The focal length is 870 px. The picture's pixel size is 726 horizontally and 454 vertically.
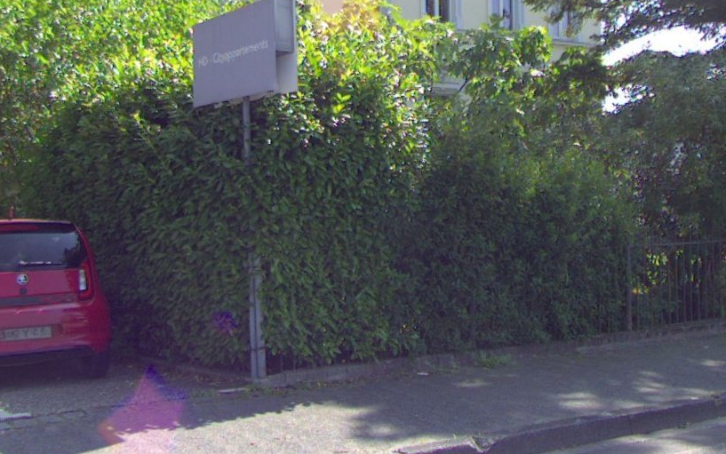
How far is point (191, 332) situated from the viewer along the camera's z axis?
308 inches

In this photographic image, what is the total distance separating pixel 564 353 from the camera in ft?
28.6

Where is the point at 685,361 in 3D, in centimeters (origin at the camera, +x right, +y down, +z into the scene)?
(290, 116, 832)

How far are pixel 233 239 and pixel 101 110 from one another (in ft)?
9.10

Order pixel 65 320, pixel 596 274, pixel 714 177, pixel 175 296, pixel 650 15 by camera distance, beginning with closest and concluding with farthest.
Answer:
1. pixel 65 320
2. pixel 175 296
3. pixel 596 274
4. pixel 714 177
5. pixel 650 15

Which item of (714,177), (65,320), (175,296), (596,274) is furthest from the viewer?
(714,177)

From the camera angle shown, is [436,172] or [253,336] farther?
[436,172]

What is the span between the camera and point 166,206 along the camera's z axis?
779cm

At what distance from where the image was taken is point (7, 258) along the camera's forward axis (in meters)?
7.26

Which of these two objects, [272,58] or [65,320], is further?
[65,320]

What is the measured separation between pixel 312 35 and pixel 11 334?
141 inches

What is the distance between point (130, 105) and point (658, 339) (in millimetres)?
5946

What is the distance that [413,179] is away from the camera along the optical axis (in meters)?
7.87

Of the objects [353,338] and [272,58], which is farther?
[353,338]

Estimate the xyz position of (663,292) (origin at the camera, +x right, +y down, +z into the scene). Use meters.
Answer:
(3.86, 0.81, 11.83)

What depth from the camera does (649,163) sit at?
36.3 feet

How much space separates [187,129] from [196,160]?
1.29 ft

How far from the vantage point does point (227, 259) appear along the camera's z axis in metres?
7.10

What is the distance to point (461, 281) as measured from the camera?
8.42m

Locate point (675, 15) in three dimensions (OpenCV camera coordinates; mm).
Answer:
(5832, -3838, 16933)

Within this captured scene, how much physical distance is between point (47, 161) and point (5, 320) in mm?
3815

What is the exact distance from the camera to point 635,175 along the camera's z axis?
11.2 metres

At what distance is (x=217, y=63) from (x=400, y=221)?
2.09 meters
